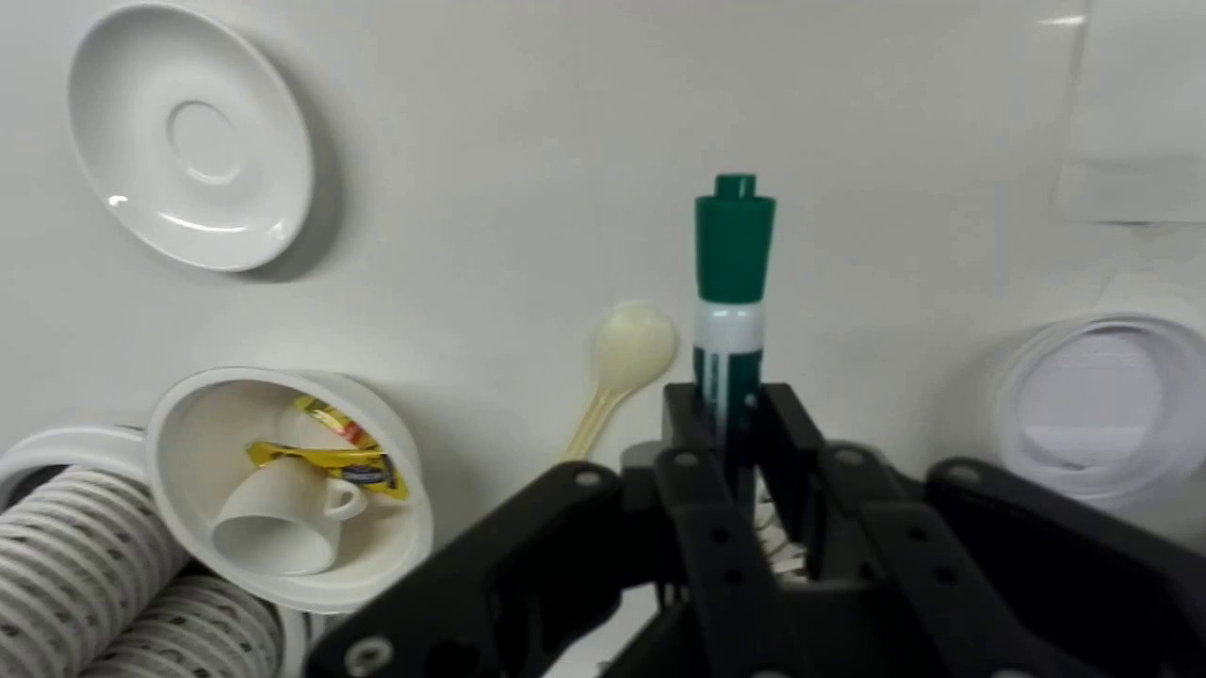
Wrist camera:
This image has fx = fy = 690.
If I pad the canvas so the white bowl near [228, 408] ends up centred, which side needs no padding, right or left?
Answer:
right
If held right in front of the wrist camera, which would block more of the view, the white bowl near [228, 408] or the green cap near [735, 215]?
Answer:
the white bowl
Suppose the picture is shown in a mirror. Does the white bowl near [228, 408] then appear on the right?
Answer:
yes
